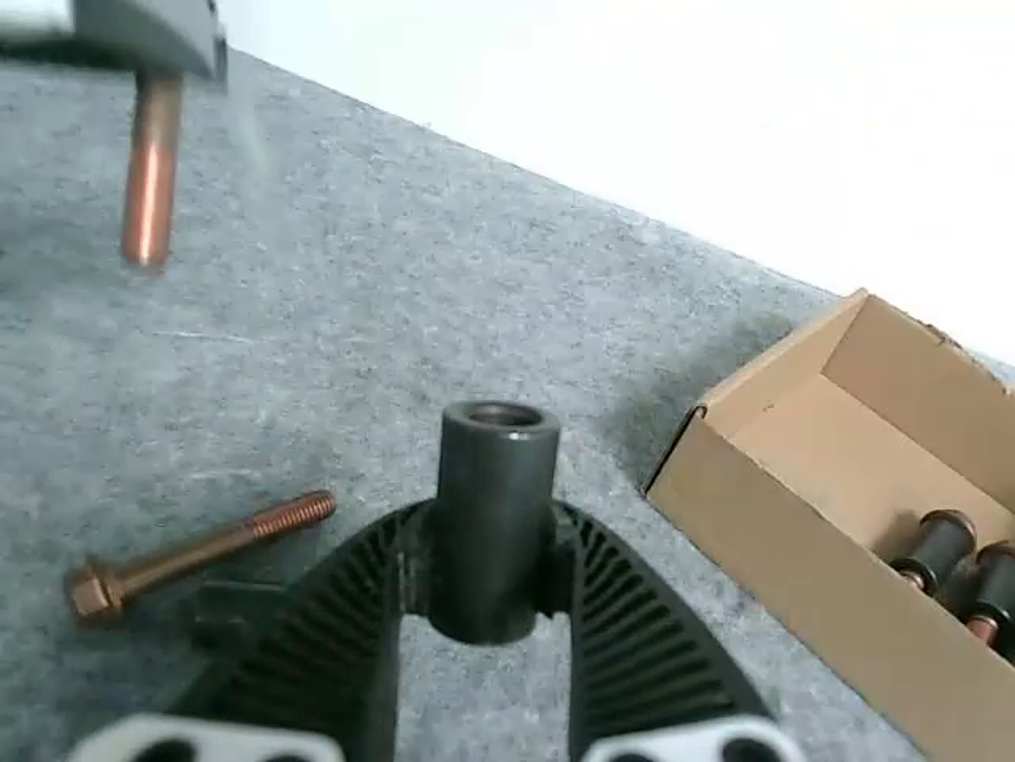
### Looking at the black sleeve at 497,507, how wide is it (cm)? Tell me briefly.
2.0 cm, roughly.

### Tell me how long the black sleeve at 497,507 is, end to end. I need it in cm. Tell me briefly.
Looks like 3.8 cm.

### Please identify which of the box at 793,524 and the black sleeve at 497,507 is nearest the camera. Tell me briefly.
The black sleeve, I think.

### Tell me the distance from the camera to the loose bolt at 199,553. I need it in cm. Answer in a sentence.
It's roughly 20.1 cm from the lens.

